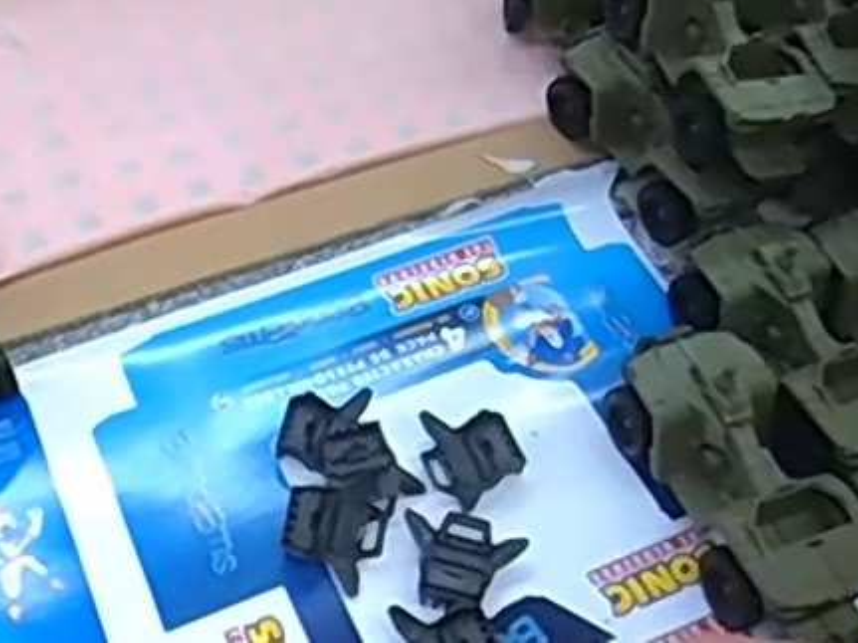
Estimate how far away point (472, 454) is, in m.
0.72
